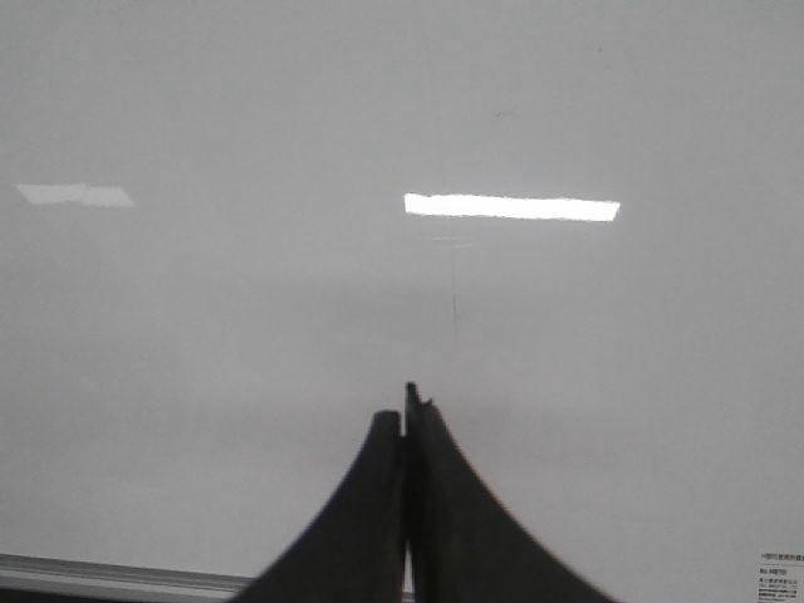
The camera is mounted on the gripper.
Which way, up or down in its own camera frame, should the end effector shift to point directly at the small label located at <782, 575>?
down
Tell me the sideways distance I'd have to cover to line up with the whiteboard located at <189, 352>.
left: 11 cm
How much farther forward along the gripper's pointing direction is the small label located at <782, 575> than the fingertips?
14 cm
With 10 cm more along my pointing direction, would I still be short of the whiteboard located at <189, 352>? Write 1 for yes and 0 for no.
1
Tell me whether the small label located at <782, 575> is left or right of the end effector.
right
